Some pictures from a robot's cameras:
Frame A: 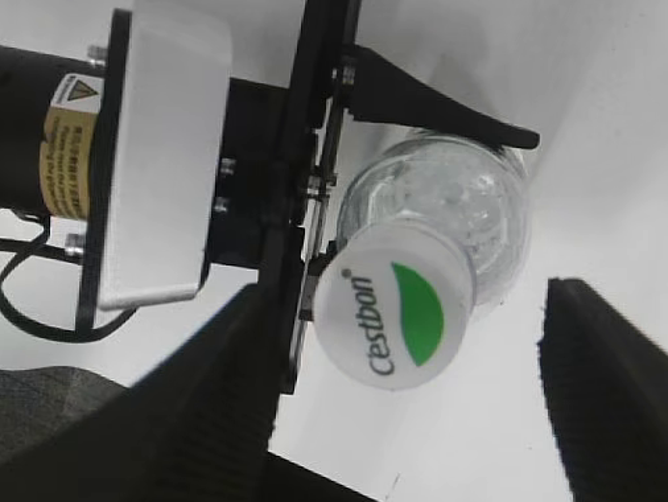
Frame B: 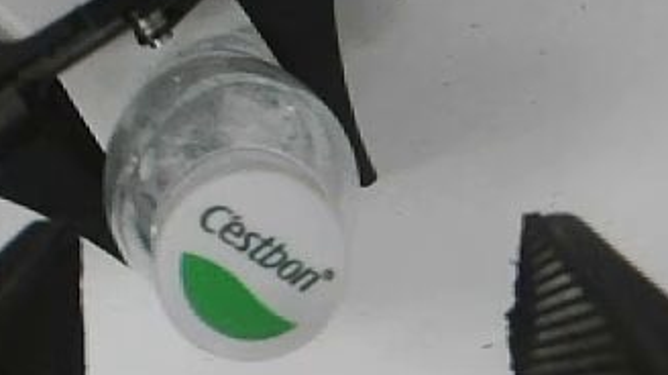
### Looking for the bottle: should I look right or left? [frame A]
right

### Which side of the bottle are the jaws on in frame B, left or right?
right

